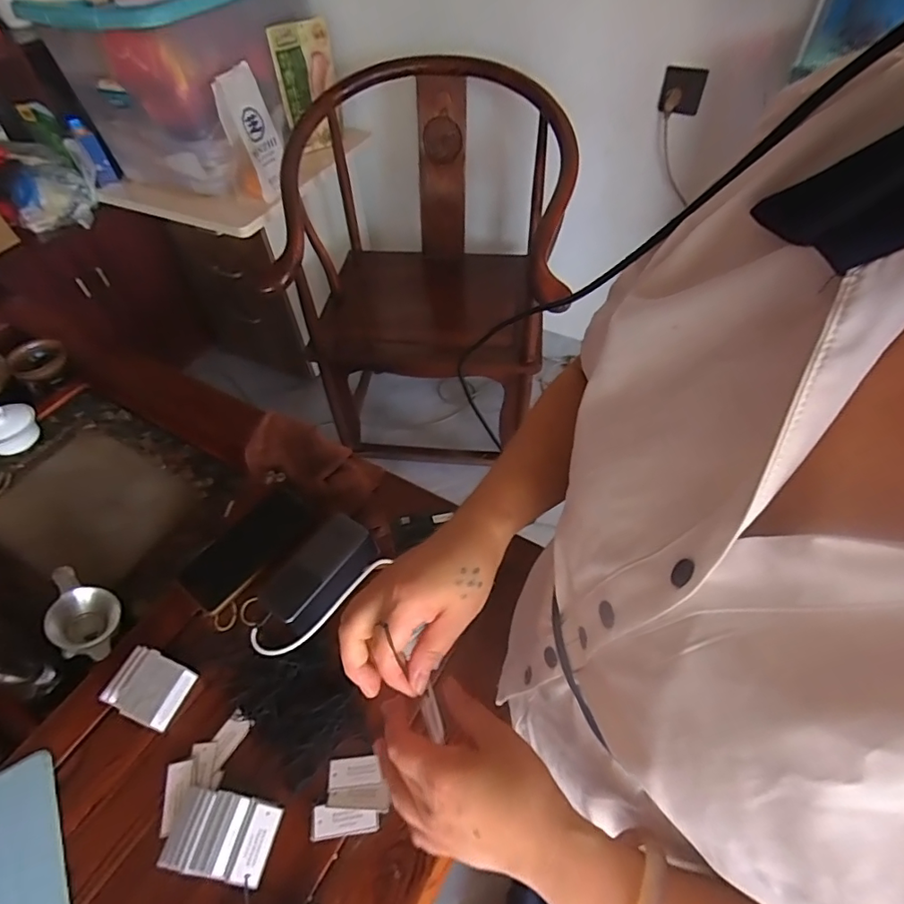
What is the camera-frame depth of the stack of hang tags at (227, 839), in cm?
46.4
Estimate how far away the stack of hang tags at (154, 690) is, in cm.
54.2
